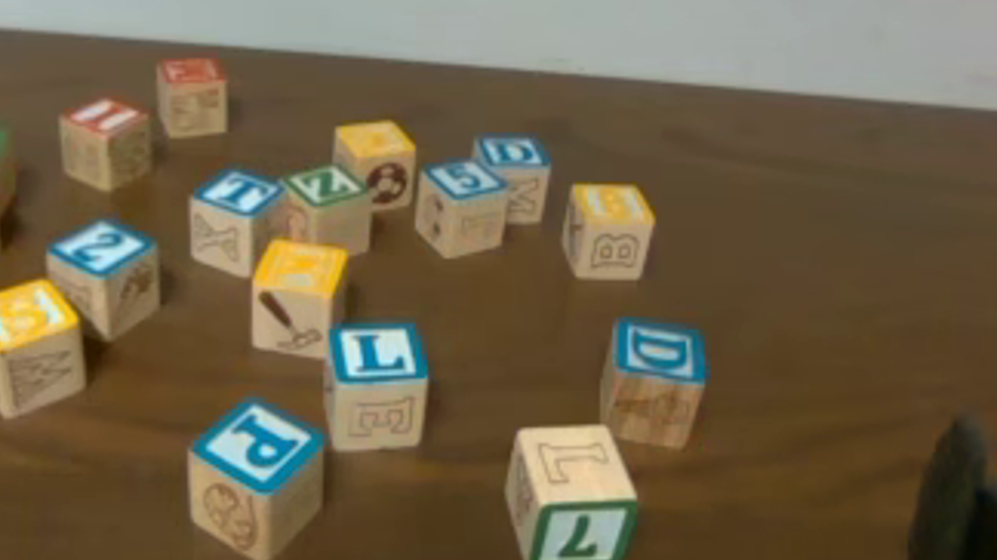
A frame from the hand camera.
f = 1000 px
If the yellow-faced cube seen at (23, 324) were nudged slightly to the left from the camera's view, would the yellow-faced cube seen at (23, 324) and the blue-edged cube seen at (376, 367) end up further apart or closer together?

further apart

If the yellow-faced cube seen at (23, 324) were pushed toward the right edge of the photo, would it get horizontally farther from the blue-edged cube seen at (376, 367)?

no

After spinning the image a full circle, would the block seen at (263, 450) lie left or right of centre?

left

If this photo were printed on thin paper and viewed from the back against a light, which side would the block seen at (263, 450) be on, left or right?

right

